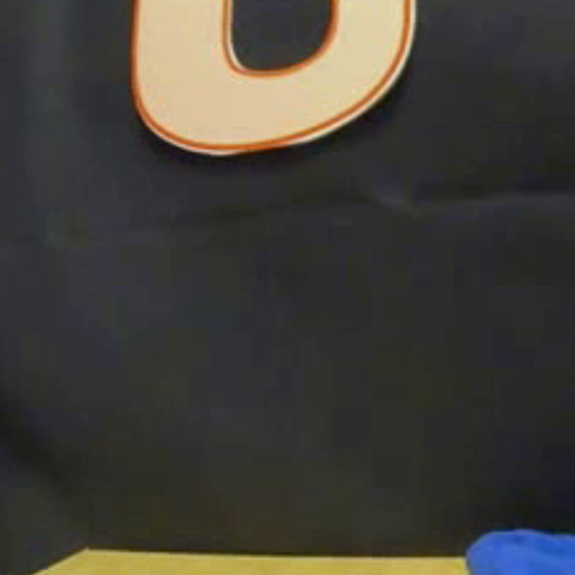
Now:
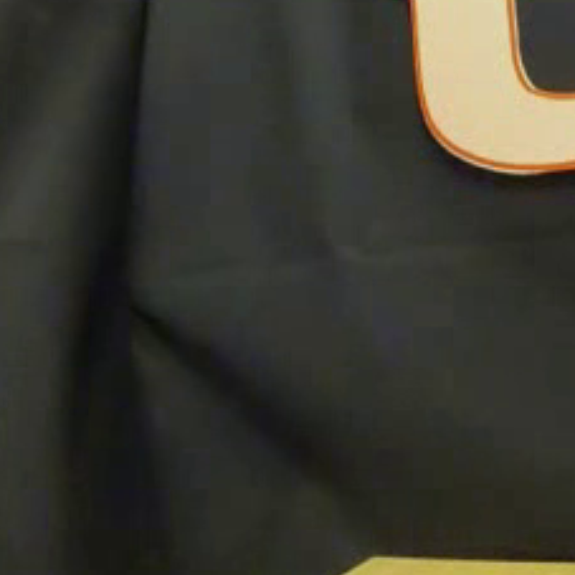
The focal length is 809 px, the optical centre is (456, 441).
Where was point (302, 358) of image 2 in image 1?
[9, 347]
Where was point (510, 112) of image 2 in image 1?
[214, 91]
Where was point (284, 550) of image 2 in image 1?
[9, 544]
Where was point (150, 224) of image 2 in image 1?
out of view
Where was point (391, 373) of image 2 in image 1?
[89, 362]
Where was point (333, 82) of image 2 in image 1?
[56, 66]
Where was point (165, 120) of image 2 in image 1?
out of view
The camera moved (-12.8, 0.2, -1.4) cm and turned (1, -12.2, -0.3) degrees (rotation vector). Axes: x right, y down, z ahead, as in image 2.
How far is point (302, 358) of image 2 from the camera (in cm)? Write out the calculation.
Match in image 1: (9, 347)
Lens distortion: too large to triangulate
Depth by eye ~ 81.9 cm
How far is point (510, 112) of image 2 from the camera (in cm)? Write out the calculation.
Match in image 1: (214, 91)
Lens distortion: too large to triangulate
Depth by eye ~ 71.5 cm
